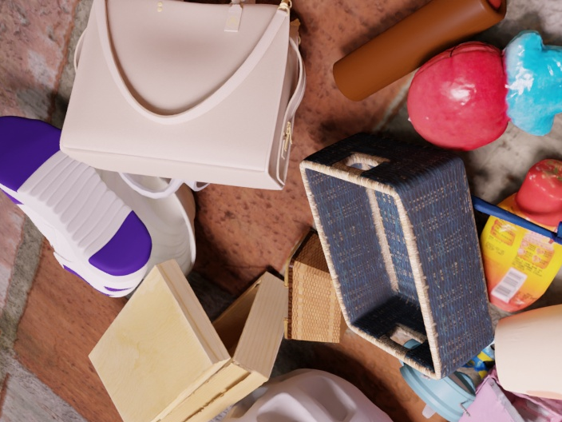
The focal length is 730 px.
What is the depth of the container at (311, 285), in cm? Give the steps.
Edge pixels: (311, 227), (313, 341)
Physical size ≈ 12.0 cm
Size in pixels = √((313 − 311)² + (341 − 227)²) = 114 px
Distance from the camera = focal length × physical size ÷ size in pixels = 730 × 12.0 ÷ 114 = 76.8 cm
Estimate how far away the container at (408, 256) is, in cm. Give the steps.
Edge pixels: (375, 134), (436, 379)
Physical size ≈ 22.1 cm
Size in pixels = √((436 − 375)² + (379 − 134)²) = 252 px
Distance from the camera = focal length × physical size ÷ size in pixels = 730 × 22.1 ÷ 252 = 64.0 cm
